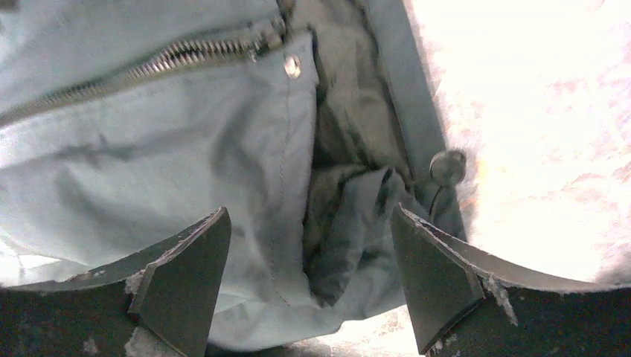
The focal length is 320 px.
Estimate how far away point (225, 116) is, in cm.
17.2
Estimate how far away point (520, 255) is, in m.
0.157
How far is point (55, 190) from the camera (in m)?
0.169
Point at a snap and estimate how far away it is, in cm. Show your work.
Pixel: (292, 67)
Opposite edges: (288, 55), (297, 78)
Size in the image = sqrt((297 - 288)^2 + (78 - 55)^2) = 25 px
True size: about 1.4 cm
Depth = focal length * true size / size in the image = 320 * 1.4 / 25 = 17.9 cm
